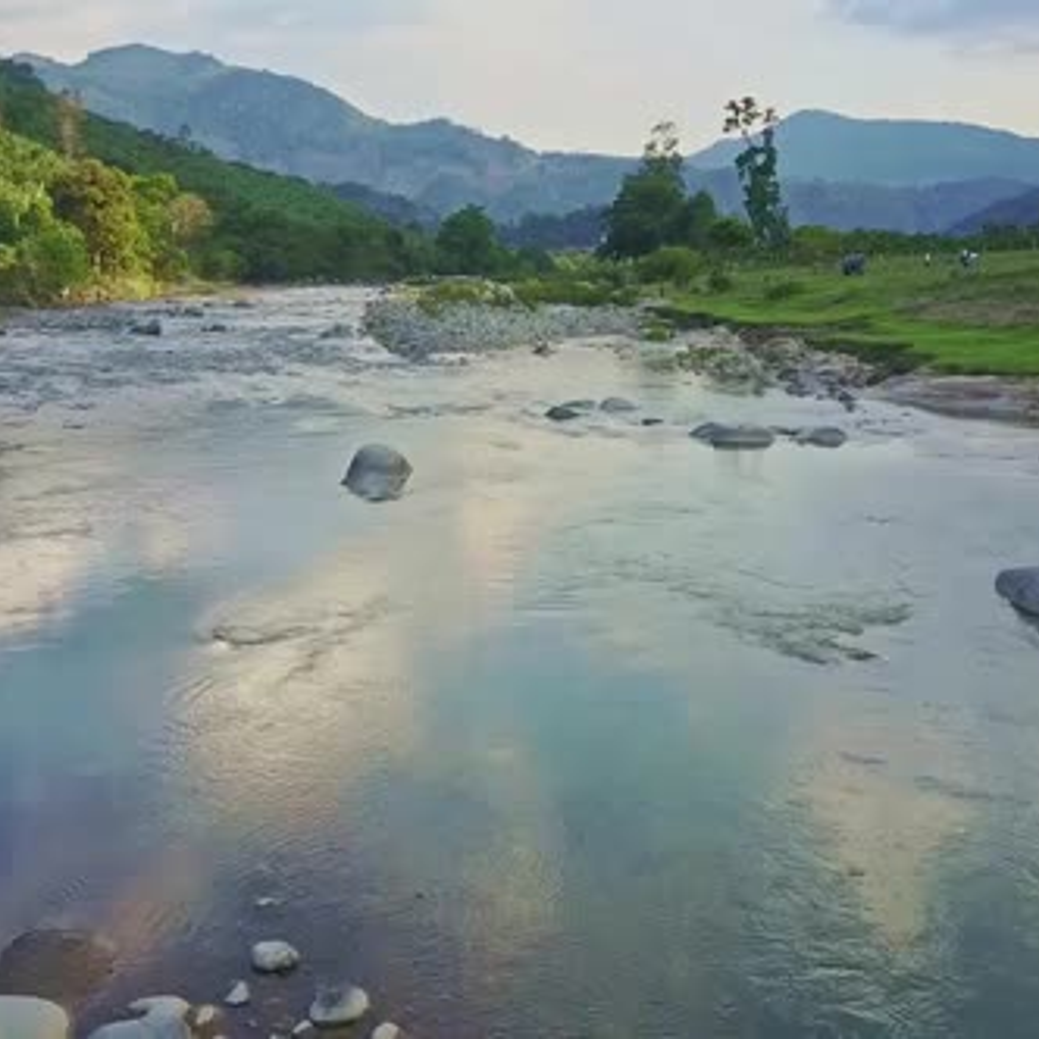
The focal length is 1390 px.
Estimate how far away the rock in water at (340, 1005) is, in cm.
892.6
